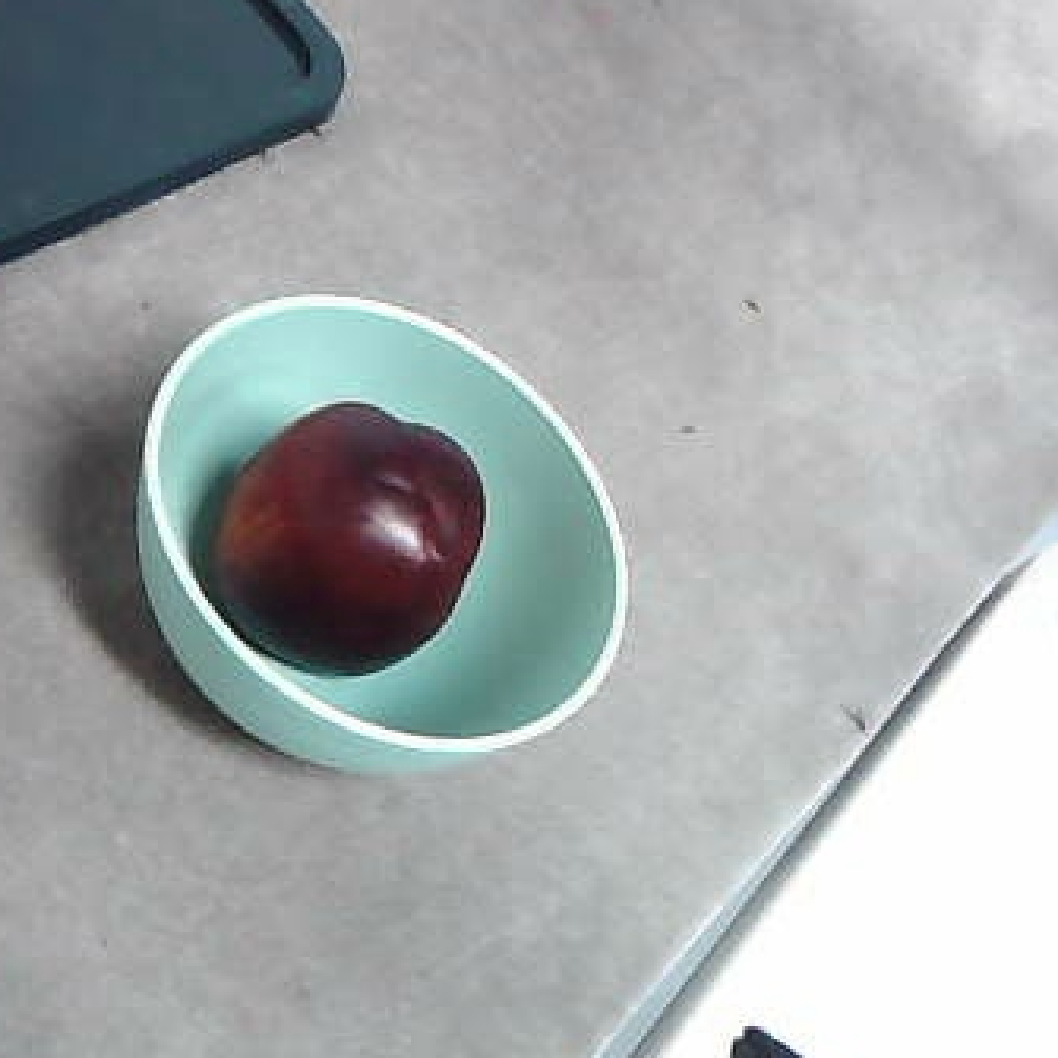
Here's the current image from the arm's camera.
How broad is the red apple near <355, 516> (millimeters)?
58
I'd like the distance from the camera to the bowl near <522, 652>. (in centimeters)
35.4
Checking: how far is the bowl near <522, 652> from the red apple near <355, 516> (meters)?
0.064
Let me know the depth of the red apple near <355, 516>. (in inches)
12.4
